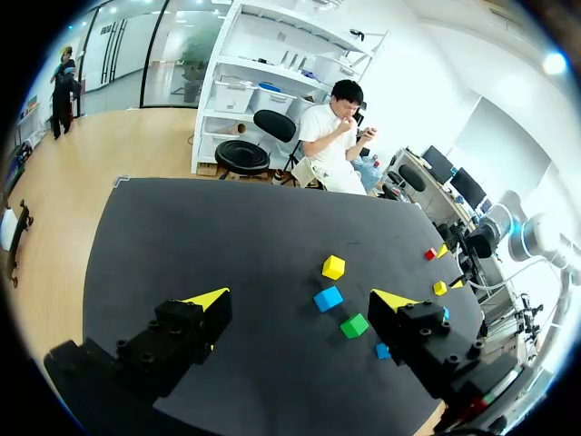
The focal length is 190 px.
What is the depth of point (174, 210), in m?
0.301
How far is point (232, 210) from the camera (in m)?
0.361
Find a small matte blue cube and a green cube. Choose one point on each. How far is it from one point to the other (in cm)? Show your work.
Small matte blue cube: at (328, 299), depth ≈ 27.9 cm
Green cube: at (354, 327), depth ≈ 25.9 cm
Offset in the image plane ≈ 6.2 cm
Depth offset = 27.9 - 25.9 = 2.0 cm
Straight-line distance = sqrt(offset in the image plane^2 + depth offset^2) = sqrt(6.2^2 + 2.0^2) = 6.5 cm
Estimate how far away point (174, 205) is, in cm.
30.7
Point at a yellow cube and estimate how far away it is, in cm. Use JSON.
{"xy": [333, 267], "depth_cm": 32.9}
